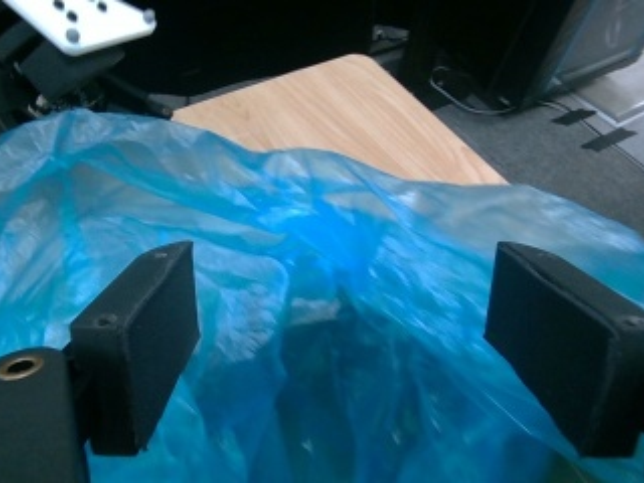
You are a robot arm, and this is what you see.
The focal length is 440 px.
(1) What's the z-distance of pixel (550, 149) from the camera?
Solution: 1.47 meters
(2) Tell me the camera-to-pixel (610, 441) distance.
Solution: 0.07 meters
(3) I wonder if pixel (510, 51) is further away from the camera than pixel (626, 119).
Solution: No
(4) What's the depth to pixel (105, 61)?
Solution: 0.22 meters
